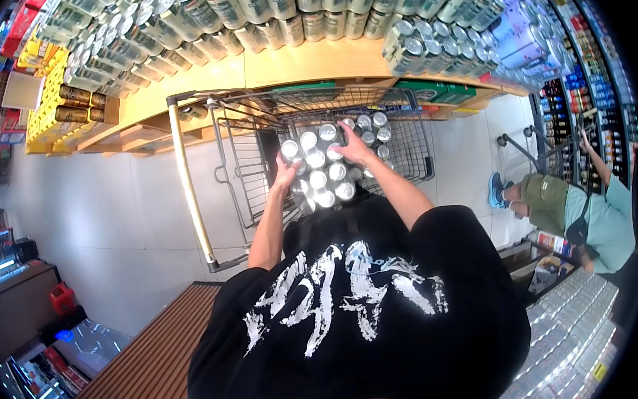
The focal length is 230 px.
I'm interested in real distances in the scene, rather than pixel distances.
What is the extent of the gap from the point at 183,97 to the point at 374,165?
1.776 ft

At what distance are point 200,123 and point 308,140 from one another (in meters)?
0.67

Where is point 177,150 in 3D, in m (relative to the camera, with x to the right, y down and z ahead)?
(-0.367, -0.130, 0.507)

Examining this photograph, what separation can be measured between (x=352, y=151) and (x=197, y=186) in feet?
3.63

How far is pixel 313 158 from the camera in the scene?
2.314 feet

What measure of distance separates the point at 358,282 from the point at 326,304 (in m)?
0.08

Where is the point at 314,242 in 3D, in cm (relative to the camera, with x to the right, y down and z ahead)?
(-1.0, 9.9, 52.5)

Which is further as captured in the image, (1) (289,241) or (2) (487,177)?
(2) (487,177)

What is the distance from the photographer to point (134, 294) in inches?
63.38

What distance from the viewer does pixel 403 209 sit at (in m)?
0.44

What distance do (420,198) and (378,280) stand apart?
0.611 ft

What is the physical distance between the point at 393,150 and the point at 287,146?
51.0 cm

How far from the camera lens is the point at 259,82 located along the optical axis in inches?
25.11

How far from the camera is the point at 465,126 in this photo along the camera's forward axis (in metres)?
1.35

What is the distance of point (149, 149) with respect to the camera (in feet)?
3.66

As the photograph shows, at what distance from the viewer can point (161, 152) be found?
4.108 feet

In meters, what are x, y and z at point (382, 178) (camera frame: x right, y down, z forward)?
(0.145, -0.047, 0.503)

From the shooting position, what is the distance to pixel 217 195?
1387 millimetres

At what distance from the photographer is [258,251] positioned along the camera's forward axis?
46.2cm
